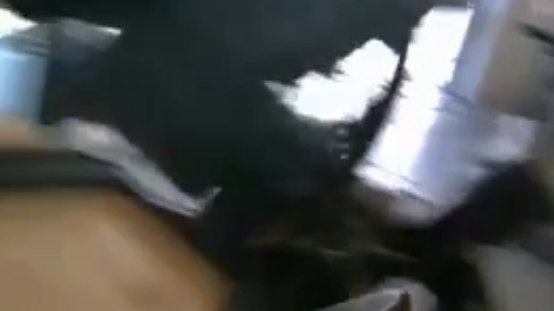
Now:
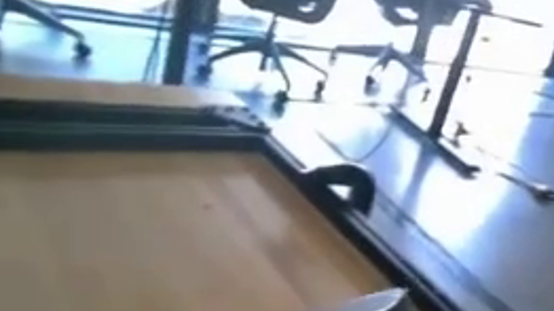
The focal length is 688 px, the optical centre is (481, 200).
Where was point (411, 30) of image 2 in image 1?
hidden
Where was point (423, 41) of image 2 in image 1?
hidden
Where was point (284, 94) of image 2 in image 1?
hidden
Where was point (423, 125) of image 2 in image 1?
hidden
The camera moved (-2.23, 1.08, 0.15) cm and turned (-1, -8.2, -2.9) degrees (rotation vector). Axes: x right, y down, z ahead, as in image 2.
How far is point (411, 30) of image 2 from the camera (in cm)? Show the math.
Same point in image 1: hidden, so can't triangulate
Estimated depth ≈ 411.1 cm
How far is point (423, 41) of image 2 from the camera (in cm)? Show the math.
Same point in image 1: hidden, so can't triangulate
Estimated depth ≈ 396.0 cm
